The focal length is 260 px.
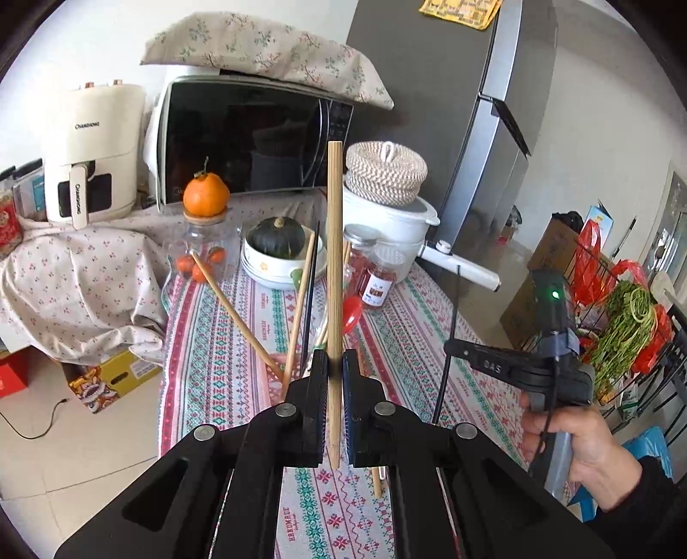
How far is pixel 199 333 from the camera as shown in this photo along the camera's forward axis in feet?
1.19

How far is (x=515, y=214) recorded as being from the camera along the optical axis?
2.21m

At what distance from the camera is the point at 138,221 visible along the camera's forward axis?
412 mm

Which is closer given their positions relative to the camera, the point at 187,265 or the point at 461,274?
the point at 187,265

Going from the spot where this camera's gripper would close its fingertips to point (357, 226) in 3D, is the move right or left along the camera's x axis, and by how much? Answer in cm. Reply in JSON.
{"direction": "right", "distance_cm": 3.8}

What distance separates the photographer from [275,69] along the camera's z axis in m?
0.36

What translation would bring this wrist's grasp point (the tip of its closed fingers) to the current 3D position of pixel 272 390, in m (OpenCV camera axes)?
(-0.084, 0.097, 0.194)

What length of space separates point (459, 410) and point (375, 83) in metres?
0.72

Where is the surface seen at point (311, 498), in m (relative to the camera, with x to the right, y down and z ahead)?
(-0.026, 0.224, 0.219)

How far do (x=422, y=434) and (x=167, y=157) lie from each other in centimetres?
52.4

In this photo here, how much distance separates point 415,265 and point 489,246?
28.61 inches

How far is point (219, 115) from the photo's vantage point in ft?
1.24

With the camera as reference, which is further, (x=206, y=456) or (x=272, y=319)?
(x=272, y=319)

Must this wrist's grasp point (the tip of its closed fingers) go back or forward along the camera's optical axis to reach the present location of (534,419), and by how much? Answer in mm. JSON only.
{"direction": "forward", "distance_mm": 37}

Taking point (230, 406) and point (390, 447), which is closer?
point (390, 447)

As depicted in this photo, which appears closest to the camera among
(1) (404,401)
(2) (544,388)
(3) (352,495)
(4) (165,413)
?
(2) (544,388)

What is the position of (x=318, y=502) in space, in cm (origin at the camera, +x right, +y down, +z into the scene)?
(-1.9, 22.8, 21.7)

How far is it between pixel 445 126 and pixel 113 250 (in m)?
0.83

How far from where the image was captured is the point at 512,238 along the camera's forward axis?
7.714 feet

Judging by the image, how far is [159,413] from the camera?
0.25 m

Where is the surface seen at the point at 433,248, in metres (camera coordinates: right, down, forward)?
(0.217, -0.092, 0.550)

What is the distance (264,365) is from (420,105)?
75.8cm

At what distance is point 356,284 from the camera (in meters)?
0.47

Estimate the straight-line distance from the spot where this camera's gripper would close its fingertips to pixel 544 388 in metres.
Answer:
0.18

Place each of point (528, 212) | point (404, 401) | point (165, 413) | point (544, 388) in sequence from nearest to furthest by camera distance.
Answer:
point (544, 388) < point (165, 413) < point (404, 401) < point (528, 212)

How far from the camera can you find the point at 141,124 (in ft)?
1.18

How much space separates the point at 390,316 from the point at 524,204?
8.786ft
